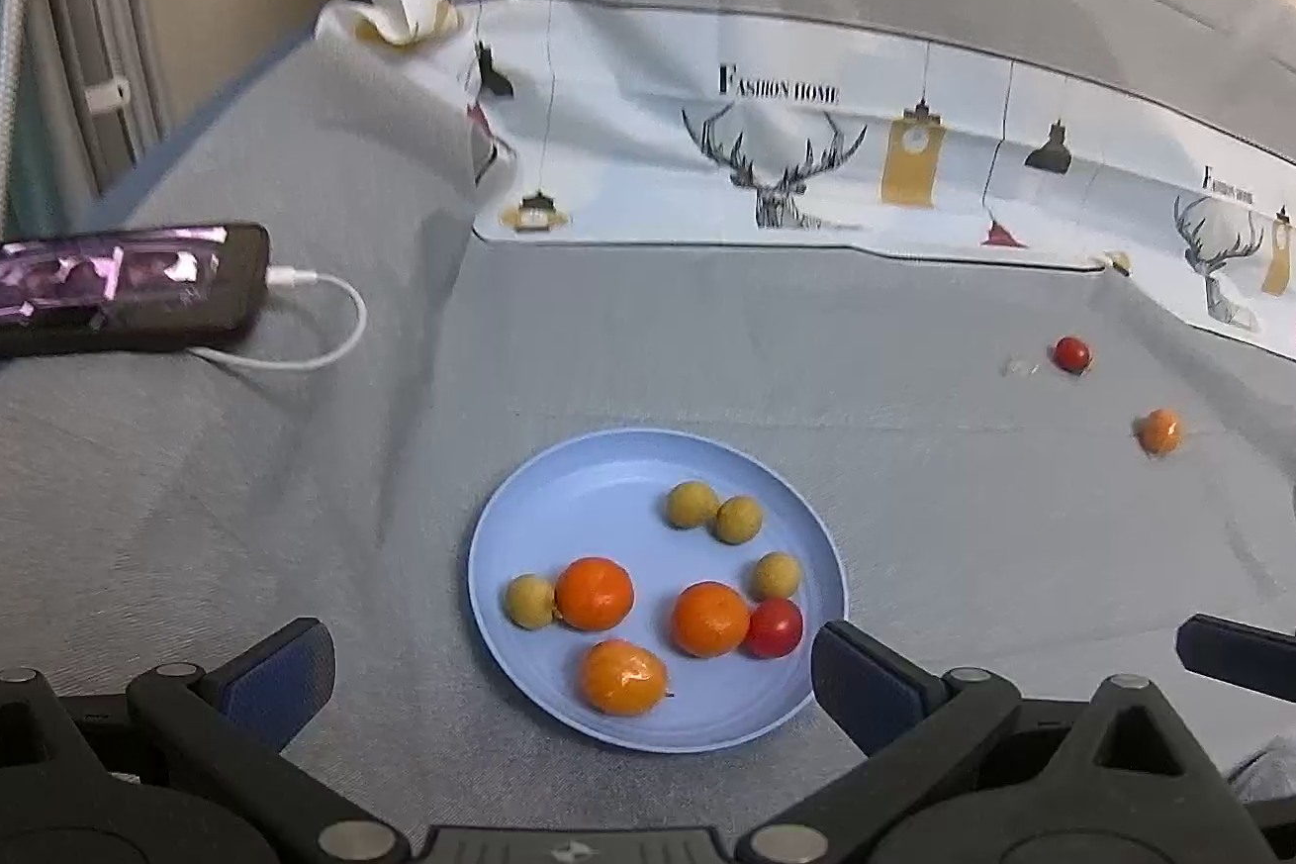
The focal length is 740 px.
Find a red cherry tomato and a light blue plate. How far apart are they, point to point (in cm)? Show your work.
Red cherry tomato: at (775, 626), depth ≈ 35.1 cm
Light blue plate: at (600, 471), depth ≈ 42.8 cm
Difference in the image plane ≈ 11.4 cm
Depth difference = 42.8 - 35.1 = 7.7 cm
Distance = sqrt(difference in the image plane^2 + depth difference^2) = sqrt(11.4^2 + 7.7^2) = 13.8 cm
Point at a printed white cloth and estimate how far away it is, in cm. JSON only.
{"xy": [896, 164], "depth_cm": 67.5}
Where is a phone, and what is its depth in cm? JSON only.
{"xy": [110, 290], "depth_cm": 26.6}
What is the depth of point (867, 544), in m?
0.424
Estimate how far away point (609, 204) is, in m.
0.665
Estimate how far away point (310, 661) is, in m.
0.125
